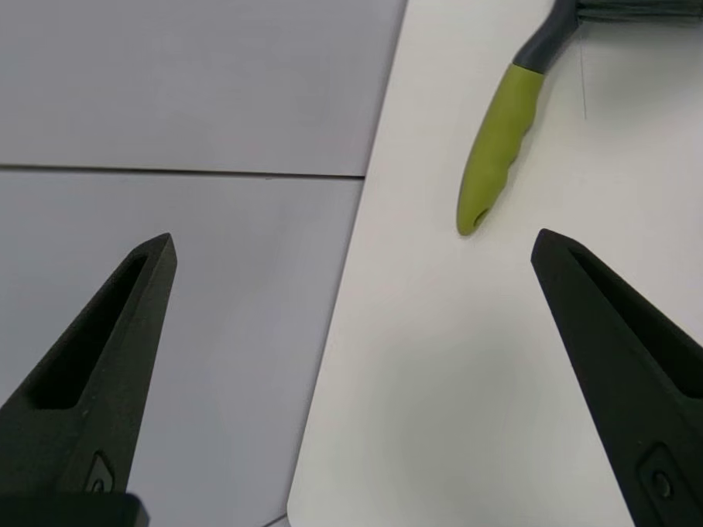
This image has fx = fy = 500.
(1) Need depth of the handle at column 495, row 149 from the camera. (Unit: meters)
Solution: 0.339
(2) what is distance of pixel column 301, row 272 to the camera
(Unit: meters)
Solution: 0.454
(3) Find the distance between pixel column 576, row 487 and the handle at column 495, row 149. (Unit: meters)
Solution: 0.238
(4) what is distance of pixel column 316, row 212 to the camera
(Unit: meters)
Solution: 0.438
